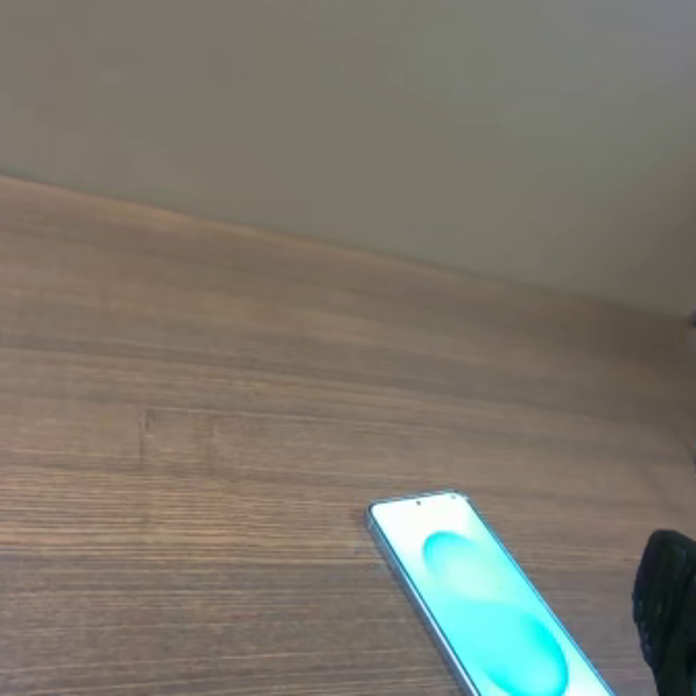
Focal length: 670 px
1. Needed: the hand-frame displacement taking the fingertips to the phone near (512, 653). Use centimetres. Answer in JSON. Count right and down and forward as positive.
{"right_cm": 8.9, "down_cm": 20.0, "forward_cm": 14.0}
